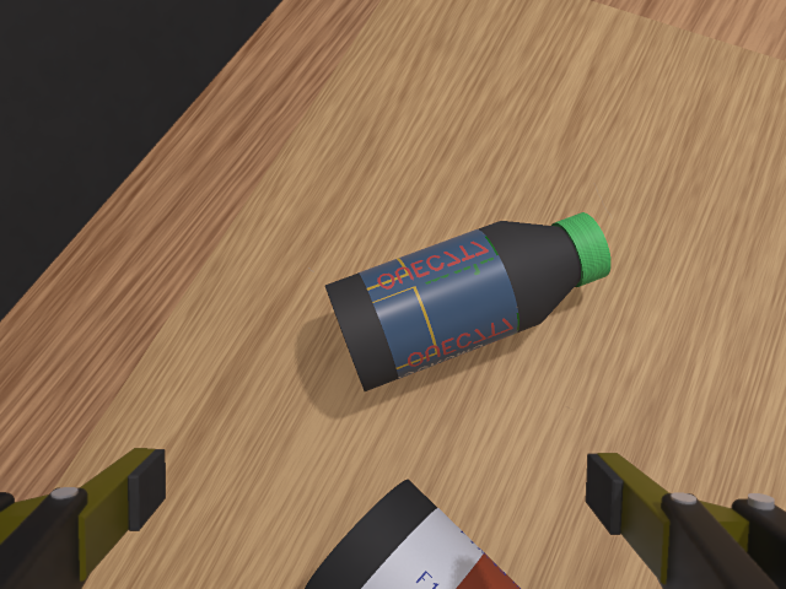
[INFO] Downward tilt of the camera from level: 67 degrees
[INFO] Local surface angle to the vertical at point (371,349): 51 degrees
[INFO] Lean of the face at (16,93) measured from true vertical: 0 degrees
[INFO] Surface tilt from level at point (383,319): 17 degrees
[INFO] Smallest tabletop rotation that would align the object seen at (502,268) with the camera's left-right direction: 21 degrees
